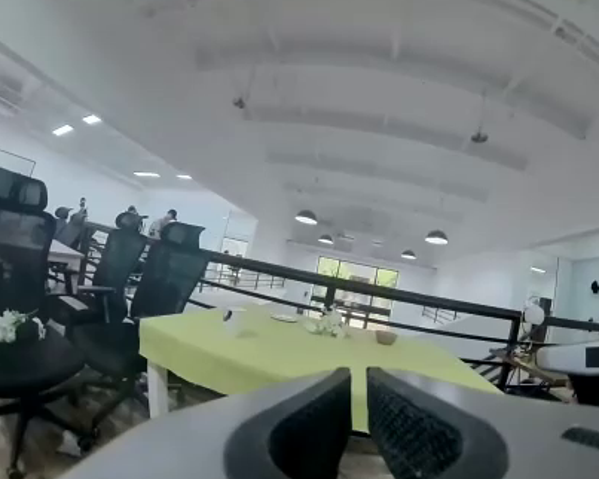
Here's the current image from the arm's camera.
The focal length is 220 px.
Tell me: the point at x=179, y=277 or the point at x=369, y=338, which is nearer the camera?
The point at x=369, y=338

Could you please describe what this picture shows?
A gripper faces a table with a yellow-green cloth holding a few small items, with black office chairs to the left and a dark railing behind it in a large white room with a curved ceiling.

Is the point at x=306, y=137 more in the foreground than the cup seen at x=231, y=319? (yes/no)
No

How far away does the point at x=500, y=365 sit from the point where this was shot?
3.4 ft

I want the one farther from the camera, the point at x=427, y=69 or the point at x=470, y=210.
The point at x=470, y=210

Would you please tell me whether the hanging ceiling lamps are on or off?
They appear to be on.

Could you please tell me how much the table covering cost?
I can't tell from the photo.

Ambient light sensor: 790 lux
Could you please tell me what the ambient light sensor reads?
The ambient light sensor reads 790 lux.

